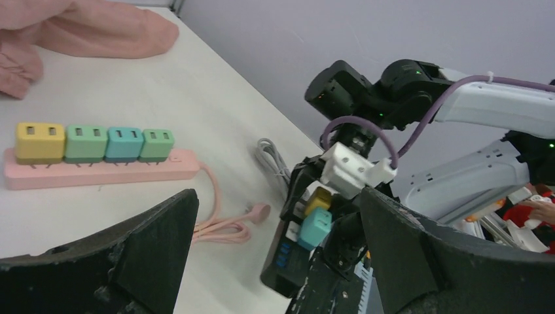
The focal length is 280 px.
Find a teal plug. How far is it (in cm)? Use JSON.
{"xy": [317, 222], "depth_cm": 36.3}
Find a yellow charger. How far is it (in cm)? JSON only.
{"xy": [39, 137], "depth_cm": 29.7}
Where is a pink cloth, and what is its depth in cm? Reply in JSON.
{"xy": [78, 27], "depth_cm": 45.9}
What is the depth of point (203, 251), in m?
0.398
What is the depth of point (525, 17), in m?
0.571
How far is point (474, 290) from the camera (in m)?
0.061
